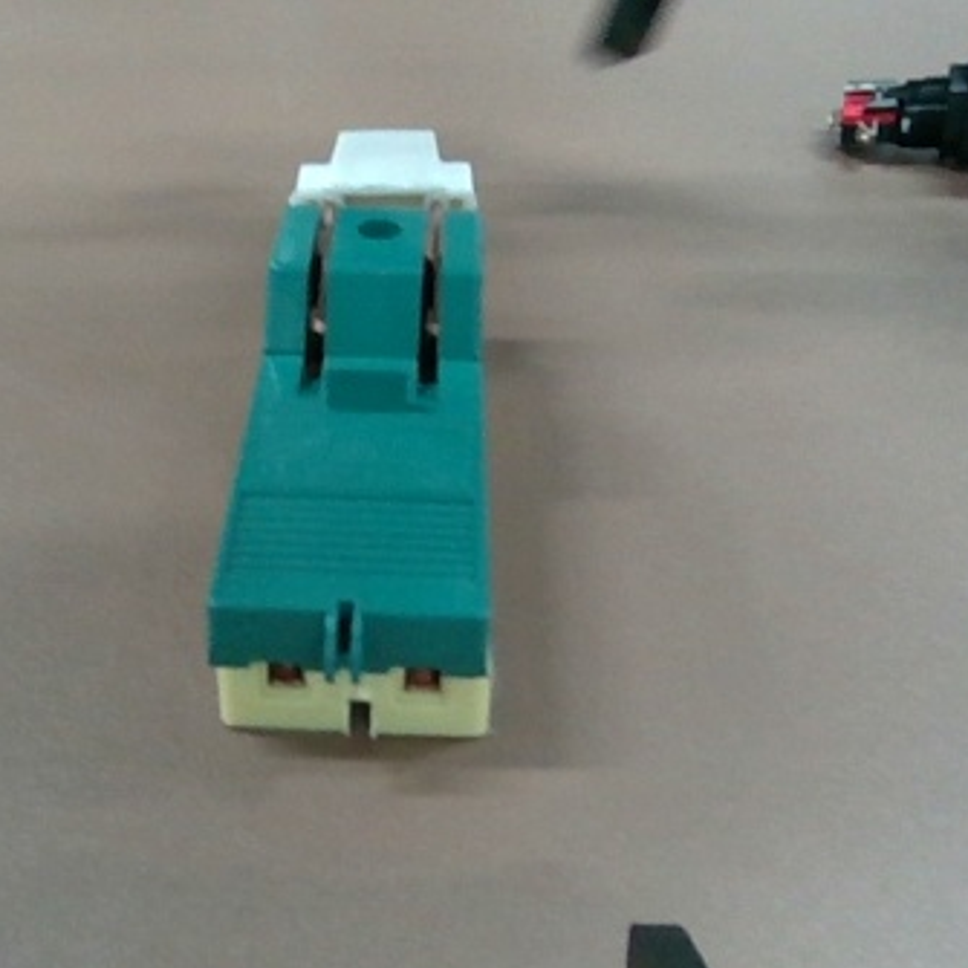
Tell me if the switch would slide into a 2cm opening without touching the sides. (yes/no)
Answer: no
